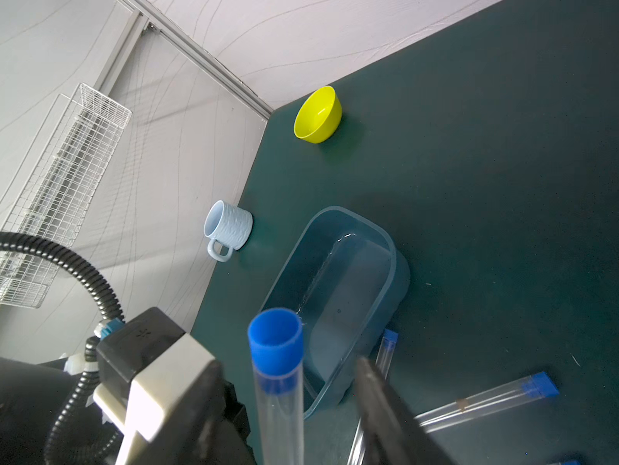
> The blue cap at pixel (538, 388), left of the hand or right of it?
Right, as far as I can tell.
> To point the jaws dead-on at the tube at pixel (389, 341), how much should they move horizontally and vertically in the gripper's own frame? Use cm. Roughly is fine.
Move the gripper 12 centimeters right and 16 centimeters down.
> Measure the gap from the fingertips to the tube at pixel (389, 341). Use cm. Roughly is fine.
Close to 26 centimeters.
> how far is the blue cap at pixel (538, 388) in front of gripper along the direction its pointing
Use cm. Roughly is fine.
8 centimeters more.
